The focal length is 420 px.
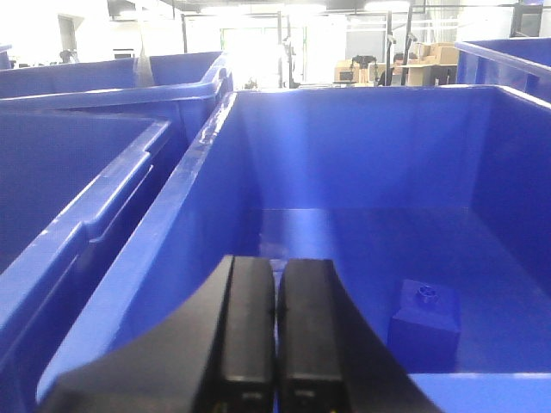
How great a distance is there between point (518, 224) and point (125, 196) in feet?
1.362

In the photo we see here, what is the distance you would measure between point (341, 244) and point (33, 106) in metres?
0.365

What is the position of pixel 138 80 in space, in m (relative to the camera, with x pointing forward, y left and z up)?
(0.730, 0.216, 0.185)

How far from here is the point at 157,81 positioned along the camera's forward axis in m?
0.824

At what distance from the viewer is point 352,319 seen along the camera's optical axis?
9.1 centimetres

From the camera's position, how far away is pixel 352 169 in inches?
22.62

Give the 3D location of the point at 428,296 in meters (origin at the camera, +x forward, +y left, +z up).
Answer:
(0.341, -0.131, -0.086)

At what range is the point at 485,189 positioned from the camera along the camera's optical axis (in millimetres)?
543

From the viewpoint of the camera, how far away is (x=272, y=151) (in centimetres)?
56.6

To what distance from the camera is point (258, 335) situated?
0.086 metres

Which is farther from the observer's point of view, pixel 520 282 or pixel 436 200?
pixel 436 200

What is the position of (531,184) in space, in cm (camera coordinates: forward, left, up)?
(44.7, -27.9, 0.4)

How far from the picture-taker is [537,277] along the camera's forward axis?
1.410ft

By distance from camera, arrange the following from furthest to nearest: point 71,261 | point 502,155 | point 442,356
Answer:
1. point 502,155
2. point 442,356
3. point 71,261

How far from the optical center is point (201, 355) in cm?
7.0

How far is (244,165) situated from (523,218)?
12.74 inches

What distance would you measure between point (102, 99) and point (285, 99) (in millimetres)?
223

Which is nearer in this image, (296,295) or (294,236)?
(296,295)

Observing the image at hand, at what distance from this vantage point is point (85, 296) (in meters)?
0.233

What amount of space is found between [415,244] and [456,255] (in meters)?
0.046

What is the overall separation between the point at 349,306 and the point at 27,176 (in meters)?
0.439

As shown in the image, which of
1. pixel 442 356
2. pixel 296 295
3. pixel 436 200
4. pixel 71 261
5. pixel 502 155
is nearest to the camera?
pixel 296 295

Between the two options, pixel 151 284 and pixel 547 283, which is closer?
pixel 151 284
